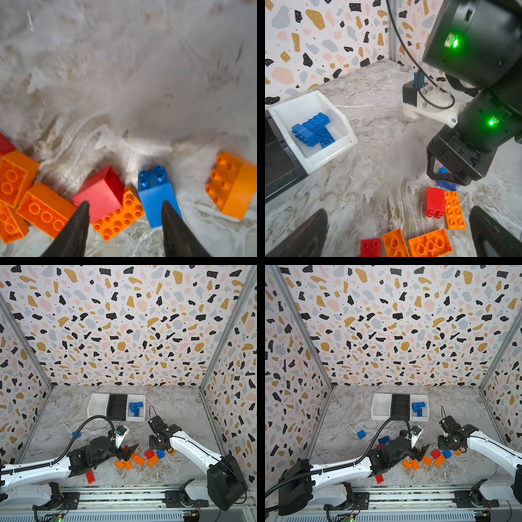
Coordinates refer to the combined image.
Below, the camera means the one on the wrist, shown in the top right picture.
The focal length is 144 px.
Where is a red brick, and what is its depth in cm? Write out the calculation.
Pixel: (370, 247)
Endpoints: (360, 247), (381, 247)
Apparent size = 381 - 360 = 21 px
Real size ≈ 3.2 cm
Depth = focal length · real size / apparent size = 144 · 3.2 / 21 = 21.9 cm
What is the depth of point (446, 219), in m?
0.264
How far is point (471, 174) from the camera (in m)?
0.158
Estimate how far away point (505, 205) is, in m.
0.290
